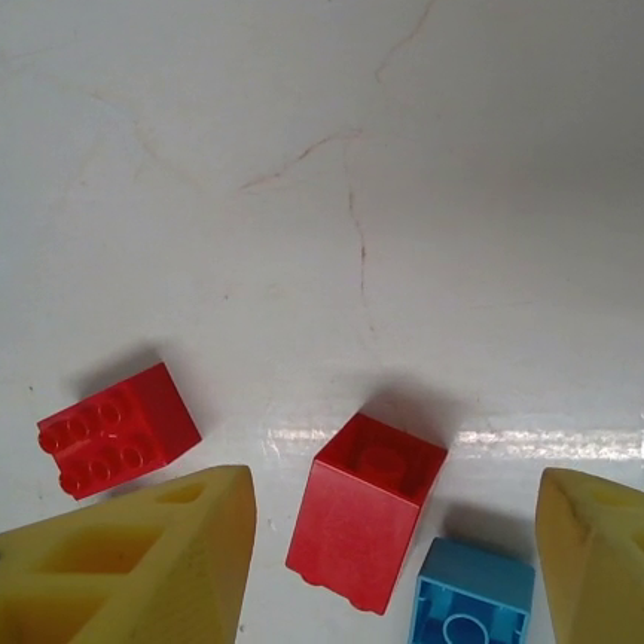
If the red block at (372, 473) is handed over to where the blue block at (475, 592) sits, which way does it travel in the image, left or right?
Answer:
Right.
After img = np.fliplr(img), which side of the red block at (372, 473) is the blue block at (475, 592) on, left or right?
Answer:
Left.
